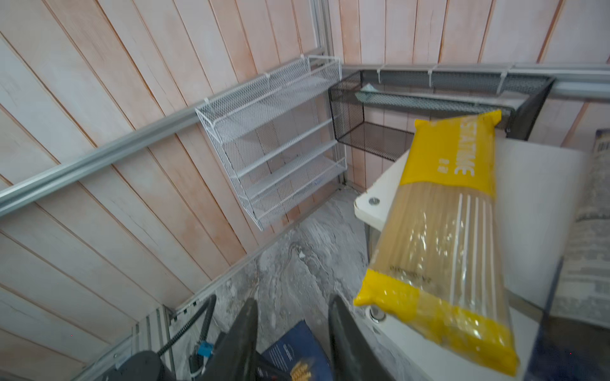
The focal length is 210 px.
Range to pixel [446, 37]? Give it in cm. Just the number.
39.6
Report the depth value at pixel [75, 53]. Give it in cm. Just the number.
36.9
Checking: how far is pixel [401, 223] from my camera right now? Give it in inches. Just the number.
7.4
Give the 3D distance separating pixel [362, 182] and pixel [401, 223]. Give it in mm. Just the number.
623
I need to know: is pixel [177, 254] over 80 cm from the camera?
nope
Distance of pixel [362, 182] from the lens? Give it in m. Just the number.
0.786
